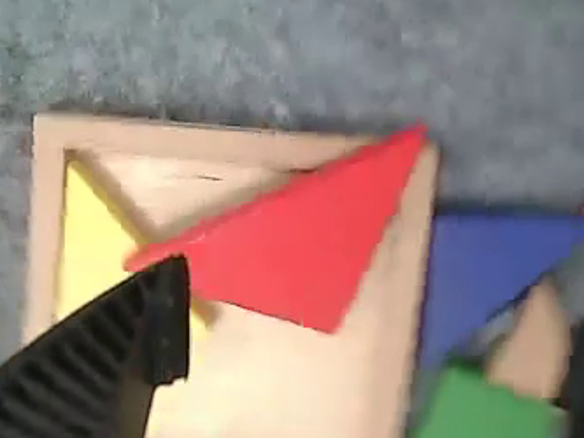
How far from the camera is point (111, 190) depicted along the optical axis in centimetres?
24.9

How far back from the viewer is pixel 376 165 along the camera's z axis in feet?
0.750

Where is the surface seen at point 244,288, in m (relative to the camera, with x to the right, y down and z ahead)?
(-0.015, 0.021, 0.244)

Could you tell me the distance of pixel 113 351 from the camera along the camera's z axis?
106 millimetres

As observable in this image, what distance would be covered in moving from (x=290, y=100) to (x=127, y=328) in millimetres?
139

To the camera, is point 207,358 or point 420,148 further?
point 207,358

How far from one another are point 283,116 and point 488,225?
0.226ft

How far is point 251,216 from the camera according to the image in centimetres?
23.8

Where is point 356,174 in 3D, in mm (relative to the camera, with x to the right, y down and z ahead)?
(19, -13, 231)

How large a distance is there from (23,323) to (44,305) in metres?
0.017

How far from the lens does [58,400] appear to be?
0.096m

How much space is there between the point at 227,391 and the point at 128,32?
120 mm

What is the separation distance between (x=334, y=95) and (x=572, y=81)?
0.225ft

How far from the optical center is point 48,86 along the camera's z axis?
0.801ft

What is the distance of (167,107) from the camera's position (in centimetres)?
24.3

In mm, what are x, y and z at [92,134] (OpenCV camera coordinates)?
(-61, -26, 237)

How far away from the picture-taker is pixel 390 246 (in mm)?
242

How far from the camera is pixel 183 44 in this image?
0.238m
